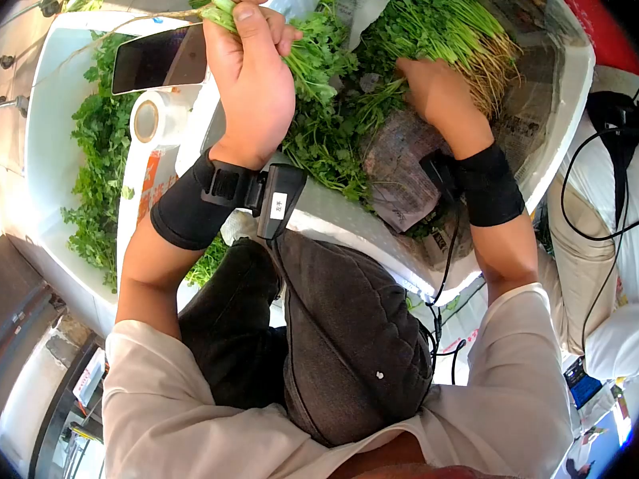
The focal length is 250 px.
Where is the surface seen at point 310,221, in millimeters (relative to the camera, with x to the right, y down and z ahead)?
(-10, -20, 276)

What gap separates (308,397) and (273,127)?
8.26 inches

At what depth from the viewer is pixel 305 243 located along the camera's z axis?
10.55 inches

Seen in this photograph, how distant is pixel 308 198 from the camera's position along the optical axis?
1.052 ft

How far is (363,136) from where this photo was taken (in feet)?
1.249

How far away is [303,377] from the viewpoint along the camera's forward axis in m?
0.173

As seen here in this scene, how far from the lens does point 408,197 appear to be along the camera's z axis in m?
0.382

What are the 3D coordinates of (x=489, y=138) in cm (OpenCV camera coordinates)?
(19.0, -11.0, 20.7)

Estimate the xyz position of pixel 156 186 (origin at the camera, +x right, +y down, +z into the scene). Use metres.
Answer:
(-0.246, -0.080, 0.307)

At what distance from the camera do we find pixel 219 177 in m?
0.185

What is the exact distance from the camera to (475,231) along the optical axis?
0.263m

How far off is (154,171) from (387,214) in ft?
1.220

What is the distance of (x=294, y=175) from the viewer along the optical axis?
20.6cm

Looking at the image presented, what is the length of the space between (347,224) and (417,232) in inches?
7.56

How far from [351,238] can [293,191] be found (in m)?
0.107

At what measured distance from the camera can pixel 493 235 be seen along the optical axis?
23.6cm
